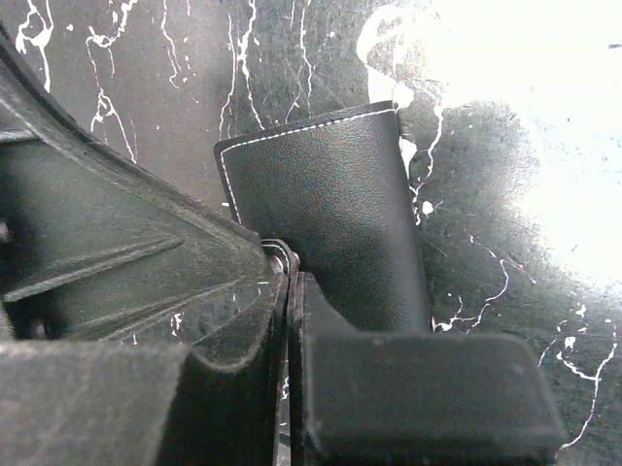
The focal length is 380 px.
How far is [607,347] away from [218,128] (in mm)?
180

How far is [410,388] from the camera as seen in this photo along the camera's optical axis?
0.031 metres

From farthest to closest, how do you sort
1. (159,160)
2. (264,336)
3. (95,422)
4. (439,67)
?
(159,160) > (439,67) > (264,336) > (95,422)

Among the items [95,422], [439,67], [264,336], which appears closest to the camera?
[95,422]

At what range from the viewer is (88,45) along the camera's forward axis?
193mm

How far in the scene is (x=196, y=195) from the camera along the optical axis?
0.633 feet

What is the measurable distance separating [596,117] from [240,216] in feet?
0.425

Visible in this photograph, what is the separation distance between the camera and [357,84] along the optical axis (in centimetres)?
14.6

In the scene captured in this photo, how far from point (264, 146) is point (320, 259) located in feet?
0.160

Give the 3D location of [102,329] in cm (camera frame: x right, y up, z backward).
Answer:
(-6.4, -2.8, -11.5)

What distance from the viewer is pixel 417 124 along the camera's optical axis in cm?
14.2

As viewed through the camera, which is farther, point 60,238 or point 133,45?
point 133,45

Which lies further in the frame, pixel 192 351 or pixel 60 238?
pixel 60 238

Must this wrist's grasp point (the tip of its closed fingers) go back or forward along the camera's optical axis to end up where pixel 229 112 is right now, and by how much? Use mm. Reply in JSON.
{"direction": "forward", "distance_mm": 22}

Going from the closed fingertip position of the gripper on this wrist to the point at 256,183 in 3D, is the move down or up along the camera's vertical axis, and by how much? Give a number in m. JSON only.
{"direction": "up", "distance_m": 0.038}

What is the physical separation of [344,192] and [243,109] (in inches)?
2.58

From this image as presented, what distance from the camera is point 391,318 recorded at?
0.150 metres

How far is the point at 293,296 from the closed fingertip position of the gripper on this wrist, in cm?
2.3

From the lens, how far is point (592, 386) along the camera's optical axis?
144 mm

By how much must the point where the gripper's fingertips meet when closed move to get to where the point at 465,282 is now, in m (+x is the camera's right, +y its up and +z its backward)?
(0.069, -0.001, -0.003)

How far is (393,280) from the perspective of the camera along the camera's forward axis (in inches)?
5.70

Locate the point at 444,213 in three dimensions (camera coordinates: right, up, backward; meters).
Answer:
(0.051, 0.009, -0.147)

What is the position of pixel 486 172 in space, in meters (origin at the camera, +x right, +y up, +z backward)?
(0.063, 0.023, -0.137)

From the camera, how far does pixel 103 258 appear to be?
0.111 m

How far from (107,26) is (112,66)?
0.059 feet

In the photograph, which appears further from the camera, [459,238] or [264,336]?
[459,238]
